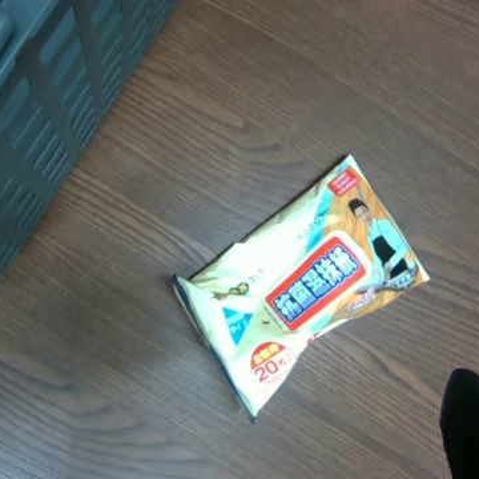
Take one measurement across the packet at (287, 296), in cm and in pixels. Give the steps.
Real size ≈ 19.6 cm
Endpoints: (212, 349), (393, 223)
Size in the image = √((393 - 212)² + (349 - 223)²) = 221 px
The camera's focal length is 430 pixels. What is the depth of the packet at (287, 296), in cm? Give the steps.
Distance = focal length · real size / size in the image = 430 · 19.6 / 221 = 38.1 cm
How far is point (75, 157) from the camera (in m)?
0.34
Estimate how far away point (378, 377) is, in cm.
40.5
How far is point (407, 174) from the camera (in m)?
0.42
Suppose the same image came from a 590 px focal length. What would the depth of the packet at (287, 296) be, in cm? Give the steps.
Distance = focal length · real size / size in the image = 590 · 19.6 / 221 = 52.3 cm
